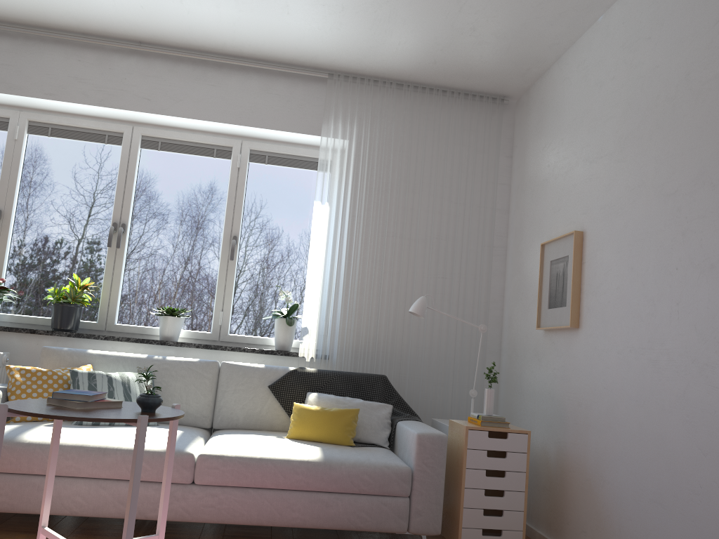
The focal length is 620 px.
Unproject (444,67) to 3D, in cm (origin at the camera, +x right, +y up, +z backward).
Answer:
(57, 143, -416)

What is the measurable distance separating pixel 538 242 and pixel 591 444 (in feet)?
4.47

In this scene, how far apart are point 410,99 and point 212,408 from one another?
247cm

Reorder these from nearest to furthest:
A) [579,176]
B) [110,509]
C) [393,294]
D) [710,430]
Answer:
[710,430], [110,509], [579,176], [393,294]

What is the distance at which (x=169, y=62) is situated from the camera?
426 cm

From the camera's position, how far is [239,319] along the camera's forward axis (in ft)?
14.4

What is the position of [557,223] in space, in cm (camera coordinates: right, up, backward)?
(117, 34, -369)

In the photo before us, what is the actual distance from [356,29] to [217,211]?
1.59 meters

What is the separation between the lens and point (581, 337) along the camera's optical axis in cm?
326

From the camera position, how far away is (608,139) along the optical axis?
10.5 ft

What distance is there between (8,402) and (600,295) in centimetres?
264

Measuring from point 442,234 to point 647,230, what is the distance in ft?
5.65

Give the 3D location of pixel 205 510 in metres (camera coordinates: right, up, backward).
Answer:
(-0.72, -1.07, -2.91)

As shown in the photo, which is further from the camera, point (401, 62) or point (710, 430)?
point (401, 62)

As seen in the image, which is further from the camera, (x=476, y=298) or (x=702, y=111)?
(x=476, y=298)

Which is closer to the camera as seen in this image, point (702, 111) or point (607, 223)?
point (702, 111)

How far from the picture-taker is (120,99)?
4.19m

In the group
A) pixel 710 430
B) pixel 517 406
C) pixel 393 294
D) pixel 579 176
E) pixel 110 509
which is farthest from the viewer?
pixel 393 294

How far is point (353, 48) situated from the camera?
402 cm

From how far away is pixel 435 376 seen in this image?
420cm

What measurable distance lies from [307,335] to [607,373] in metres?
1.92

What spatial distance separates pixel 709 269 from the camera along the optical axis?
235cm

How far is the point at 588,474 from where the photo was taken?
3.06 metres
